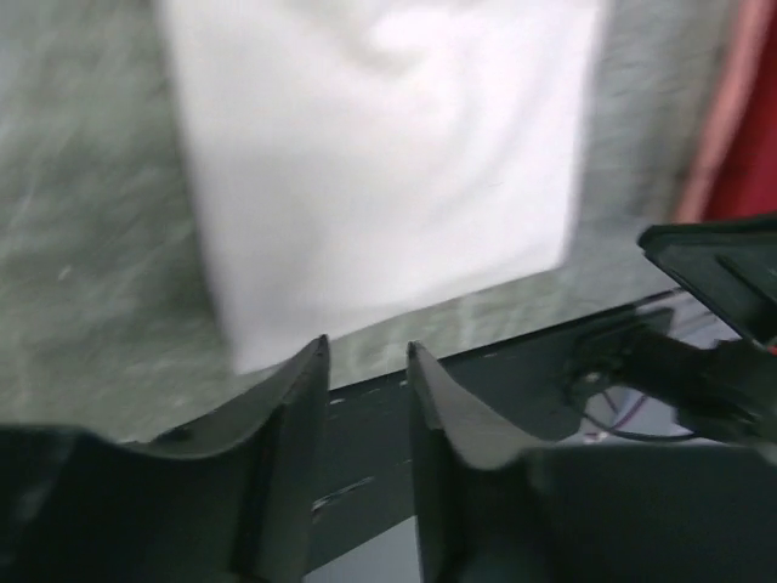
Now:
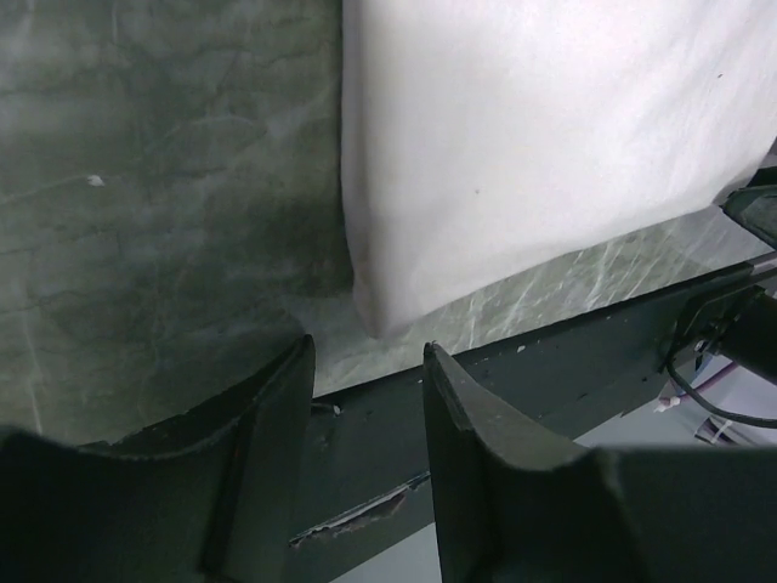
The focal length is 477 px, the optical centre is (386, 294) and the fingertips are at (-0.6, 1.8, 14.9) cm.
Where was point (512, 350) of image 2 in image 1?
[395, 384]
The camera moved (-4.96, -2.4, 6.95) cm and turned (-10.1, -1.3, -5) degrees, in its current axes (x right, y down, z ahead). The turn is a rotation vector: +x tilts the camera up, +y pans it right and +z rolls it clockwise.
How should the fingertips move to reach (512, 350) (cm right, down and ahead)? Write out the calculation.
Match in image 1: (395, 384)
Lens distortion: small
With the camera's turn undone = (395, 384) rotated by (10.1, 1.3, 5) degrees = (401, 300)
Disparity in x = 401 - 512 = -111 px
Pixels from centre = 401 - 386 = 15 px
Depth = (focal length * move right - pixels from centre * move ahead) / disparity = (477 * (-4.96) - 15 * 6.95) / (-111) = (-2365.92 - 104.25) / (-111) = -2470.17 / (-111) = 22.3 cm
Right of the camera = (x - centre x) * depth / focal length = (512 - 386) * 22.3 / 477 = 5.9 cm
Down from the camera = (y - centre y) * depth / focal length = (350 - 294) * 22.3 / 477 = 2.6 cm
Offset = (right, down, depth) - fingertips = (5.9, 2.6, 22.3) - (-0.6, 1.8, 14.9) = (6.5, 0.8, 7.4) cm
Between the fingers? no
